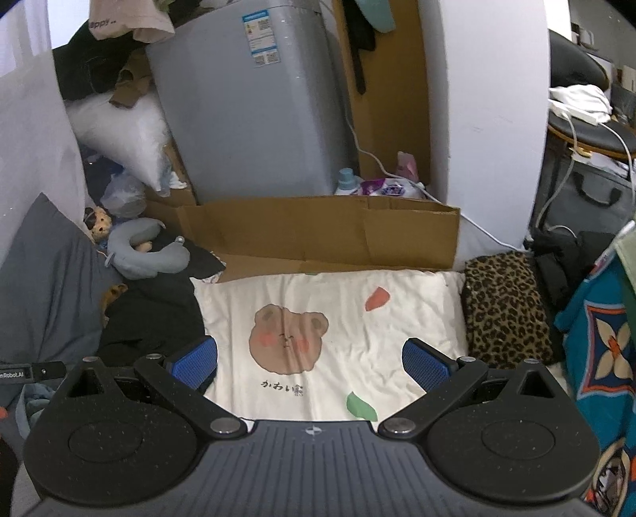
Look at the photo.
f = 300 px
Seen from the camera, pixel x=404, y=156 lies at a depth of 31.9 in.
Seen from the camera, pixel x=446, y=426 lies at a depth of 2.1 in.
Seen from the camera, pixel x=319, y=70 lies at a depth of 26.7 in.
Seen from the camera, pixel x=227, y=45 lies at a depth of 21.3 in.
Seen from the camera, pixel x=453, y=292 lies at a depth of 27.4 in.
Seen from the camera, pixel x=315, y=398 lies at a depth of 23.4 in.
